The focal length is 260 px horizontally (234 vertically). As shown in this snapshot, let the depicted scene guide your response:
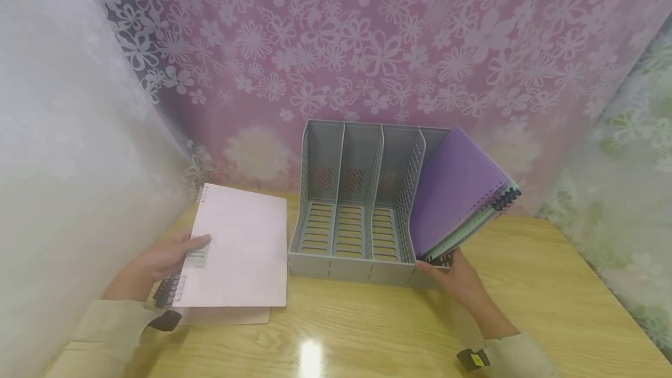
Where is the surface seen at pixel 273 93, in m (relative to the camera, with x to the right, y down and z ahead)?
(-0.135, -0.229, 0.548)

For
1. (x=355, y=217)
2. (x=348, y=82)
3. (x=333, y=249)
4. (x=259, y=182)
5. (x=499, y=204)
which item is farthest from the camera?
(x=259, y=182)

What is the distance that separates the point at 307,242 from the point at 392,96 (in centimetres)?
40.5

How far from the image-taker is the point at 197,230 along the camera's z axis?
1.529 feet

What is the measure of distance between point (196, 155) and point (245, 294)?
17.40 inches

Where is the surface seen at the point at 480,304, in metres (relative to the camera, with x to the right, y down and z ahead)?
(0.211, 0.188, 0.381)

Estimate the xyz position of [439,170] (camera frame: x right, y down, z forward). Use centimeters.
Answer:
(22.3, -4.3, 55.7)

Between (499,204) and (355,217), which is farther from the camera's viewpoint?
(355,217)

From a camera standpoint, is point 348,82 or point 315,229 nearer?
point 348,82

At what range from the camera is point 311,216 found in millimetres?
676

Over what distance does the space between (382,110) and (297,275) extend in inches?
17.04

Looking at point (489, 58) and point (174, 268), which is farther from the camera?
point (489, 58)

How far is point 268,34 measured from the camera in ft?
1.541

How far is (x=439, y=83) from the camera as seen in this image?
20.48 inches

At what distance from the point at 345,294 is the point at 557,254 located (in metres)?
0.523

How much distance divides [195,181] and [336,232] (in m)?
0.414

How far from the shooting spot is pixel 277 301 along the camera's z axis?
0.453 metres

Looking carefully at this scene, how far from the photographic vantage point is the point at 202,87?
1.838 feet

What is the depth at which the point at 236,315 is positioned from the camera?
45.8 centimetres

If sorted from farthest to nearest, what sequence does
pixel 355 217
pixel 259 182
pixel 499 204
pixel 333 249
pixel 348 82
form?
pixel 259 182 → pixel 355 217 → pixel 333 249 → pixel 348 82 → pixel 499 204

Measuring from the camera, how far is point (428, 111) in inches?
22.08

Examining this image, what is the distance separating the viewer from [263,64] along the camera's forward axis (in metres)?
0.508

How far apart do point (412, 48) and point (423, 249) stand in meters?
0.423
